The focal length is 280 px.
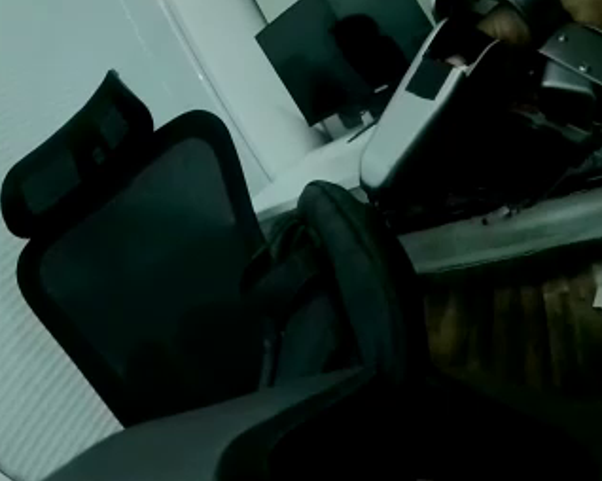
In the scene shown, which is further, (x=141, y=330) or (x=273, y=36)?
(x=273, y=36)

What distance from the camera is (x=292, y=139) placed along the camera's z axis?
128.7cm

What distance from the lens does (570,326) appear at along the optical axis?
659 mm

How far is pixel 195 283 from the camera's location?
509 millimetres

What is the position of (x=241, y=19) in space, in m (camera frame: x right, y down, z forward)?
(-0.335, -0.993, 1.170)

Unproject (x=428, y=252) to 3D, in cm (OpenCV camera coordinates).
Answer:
(69.0, 7.3, 146.5)

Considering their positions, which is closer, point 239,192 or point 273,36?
point 239,192

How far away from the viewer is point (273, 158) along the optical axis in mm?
1209

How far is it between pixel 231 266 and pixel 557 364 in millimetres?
953

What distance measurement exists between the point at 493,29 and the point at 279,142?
1196 millimetres

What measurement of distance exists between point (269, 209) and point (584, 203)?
1.34 m

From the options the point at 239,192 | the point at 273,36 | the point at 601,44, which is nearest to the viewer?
the point at 601,44

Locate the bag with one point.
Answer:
(339, 281)

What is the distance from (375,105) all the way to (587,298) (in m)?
1.07

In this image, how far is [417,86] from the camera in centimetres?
12.3

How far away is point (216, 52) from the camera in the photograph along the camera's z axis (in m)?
1.08

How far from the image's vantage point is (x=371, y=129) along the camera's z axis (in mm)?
902

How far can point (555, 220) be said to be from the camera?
0.96m
